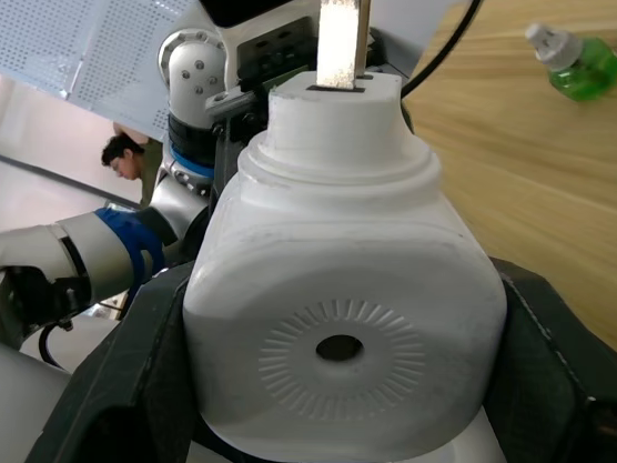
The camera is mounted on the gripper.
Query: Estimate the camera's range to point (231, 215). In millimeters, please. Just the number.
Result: 77
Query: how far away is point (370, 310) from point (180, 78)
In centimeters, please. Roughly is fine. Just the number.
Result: 24
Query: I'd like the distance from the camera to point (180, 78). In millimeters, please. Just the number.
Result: 268
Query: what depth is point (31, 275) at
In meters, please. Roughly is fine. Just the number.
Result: 0.27
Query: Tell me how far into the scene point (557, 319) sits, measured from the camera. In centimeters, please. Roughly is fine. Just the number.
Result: 7
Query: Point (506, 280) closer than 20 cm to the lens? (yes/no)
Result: Yes
